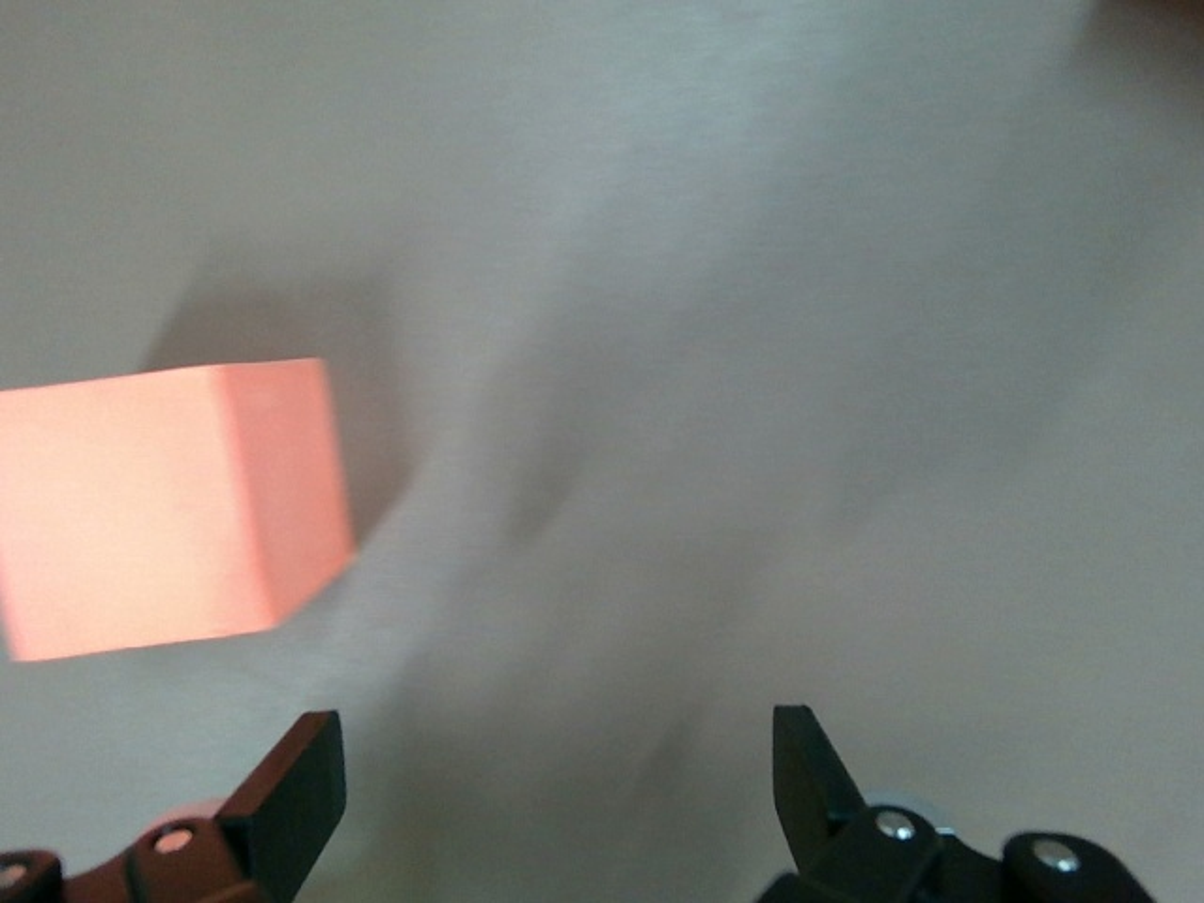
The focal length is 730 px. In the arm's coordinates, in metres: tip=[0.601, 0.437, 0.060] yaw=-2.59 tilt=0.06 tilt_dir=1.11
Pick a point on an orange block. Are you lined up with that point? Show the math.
Orange block: at (174, 499)
Spot straight below the gripper: (579, 617)
Error right in the picture ≈ -0.087 m
Error up in the picture ≈ 0.050 m
Picture right, in the arm's axes = (cos(yaw), sin(yaw)) = (cos(-2.59), sin(-2.59)) = (-0.852, -0.524)
Picture up, in the arm's axes = (-sin(yaw), cos(yaw)) = (0.524, -0.852)
Move = error right × picture right + error up × picture up = -0.087 × (-0.852, -0.524) + 0.050 × (0.524, -0.852) = (0.100, 0.003) m
Target = tip + move = (0.601, 0.437) + (0.100, 0.003) = (0.701, 0.440) m
Distance to move = √(0.100² + 0.003²) = 0.100 m
Lined up (within 0.02 m)? 0.100 ≥ 0.02, so no
